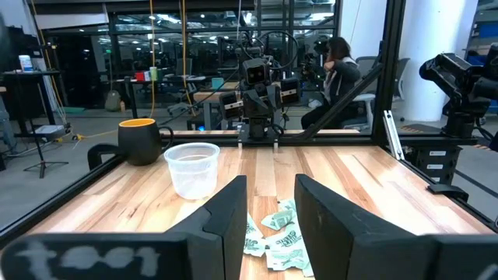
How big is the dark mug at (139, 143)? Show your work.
Actual size ≈ 12.1 cm
Endpoints: (139, 119), (139, 165)
Apparent size = 165 - 119 = 46 px
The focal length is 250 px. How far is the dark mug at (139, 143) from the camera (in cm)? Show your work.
Depth = focal length * actual size / apparent size = 250 * 12.1 / 46 = 65.8 cm
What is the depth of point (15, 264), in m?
0.04
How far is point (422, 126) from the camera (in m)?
4.07
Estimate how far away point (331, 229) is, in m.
0.07
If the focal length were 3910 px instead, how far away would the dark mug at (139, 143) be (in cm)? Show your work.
Depth = focal length * actual size / apparent size = 3910 * 12.1 / 46 = 1028.5 cm
